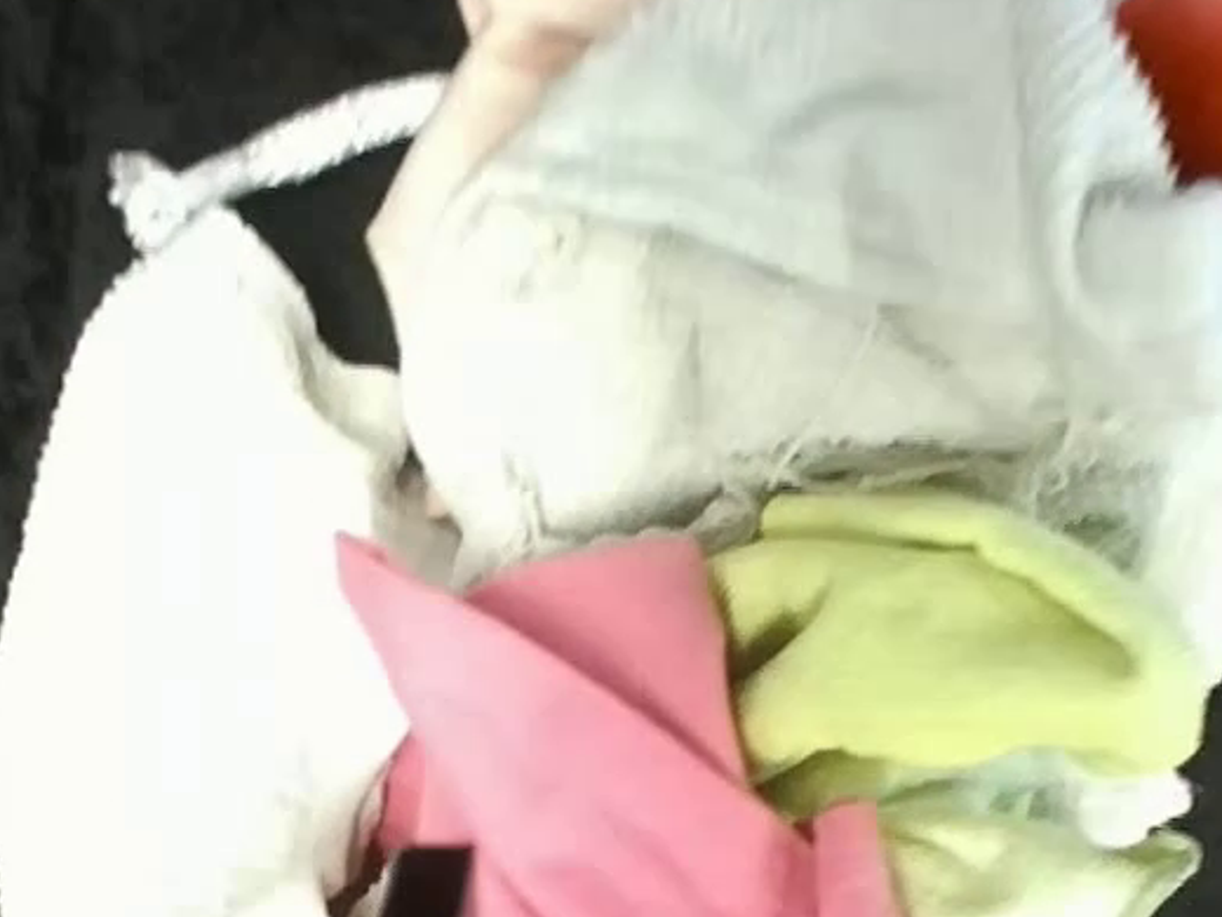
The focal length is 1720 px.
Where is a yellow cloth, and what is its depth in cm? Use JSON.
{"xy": [952, 645], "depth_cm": 34.7}
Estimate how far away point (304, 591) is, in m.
0.389
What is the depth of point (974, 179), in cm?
34.8
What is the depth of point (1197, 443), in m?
0.361
